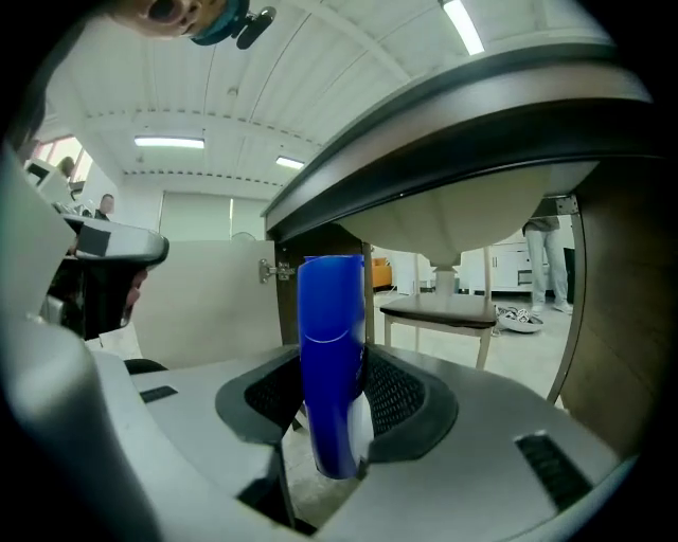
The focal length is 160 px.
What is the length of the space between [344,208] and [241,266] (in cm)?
27.7

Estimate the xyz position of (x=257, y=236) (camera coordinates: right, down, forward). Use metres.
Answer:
(-2.111, -0.812, 3.878)

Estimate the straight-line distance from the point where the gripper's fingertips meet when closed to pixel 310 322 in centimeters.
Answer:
4.0

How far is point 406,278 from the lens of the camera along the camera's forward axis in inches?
101.49

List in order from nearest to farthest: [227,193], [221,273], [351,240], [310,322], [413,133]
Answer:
[310,322] → [413,133] → [221,273] → [351,240] → [227,193]

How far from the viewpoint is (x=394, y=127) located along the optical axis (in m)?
0.123

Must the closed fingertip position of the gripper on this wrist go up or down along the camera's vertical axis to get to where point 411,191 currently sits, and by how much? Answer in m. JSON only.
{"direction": "up", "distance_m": 0.128}

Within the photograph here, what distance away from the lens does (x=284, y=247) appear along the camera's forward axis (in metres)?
0.421

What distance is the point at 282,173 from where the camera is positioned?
335.8 centimetres

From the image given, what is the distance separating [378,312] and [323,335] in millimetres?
1875

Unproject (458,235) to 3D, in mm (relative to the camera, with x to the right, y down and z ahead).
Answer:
(179, -48, 203)

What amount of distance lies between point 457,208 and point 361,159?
125 millimetres

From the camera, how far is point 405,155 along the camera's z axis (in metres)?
0.126

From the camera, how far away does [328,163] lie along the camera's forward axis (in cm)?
19.6

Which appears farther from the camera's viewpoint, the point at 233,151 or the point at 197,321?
the point at 233,151

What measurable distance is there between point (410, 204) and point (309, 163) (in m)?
0.157

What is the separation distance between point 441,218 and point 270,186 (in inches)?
183.41

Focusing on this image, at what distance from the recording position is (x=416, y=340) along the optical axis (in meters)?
0.755

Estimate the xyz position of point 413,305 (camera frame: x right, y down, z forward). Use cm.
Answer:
(27.9, 14.1, 54.9)

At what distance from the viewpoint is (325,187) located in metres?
0.201

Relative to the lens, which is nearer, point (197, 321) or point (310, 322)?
point (310, 322)

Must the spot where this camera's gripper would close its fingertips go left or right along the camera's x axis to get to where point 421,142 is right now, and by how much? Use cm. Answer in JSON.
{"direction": "right", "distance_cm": 8.0}

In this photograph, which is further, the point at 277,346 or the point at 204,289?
the point at 277,346

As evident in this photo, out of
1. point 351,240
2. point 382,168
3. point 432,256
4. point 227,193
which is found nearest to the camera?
point 382,168

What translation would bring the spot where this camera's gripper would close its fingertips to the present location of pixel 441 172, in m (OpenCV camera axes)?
(0.098, -0.138, 0.008)

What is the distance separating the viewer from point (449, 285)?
0.944 feet

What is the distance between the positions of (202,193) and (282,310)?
437.4cm
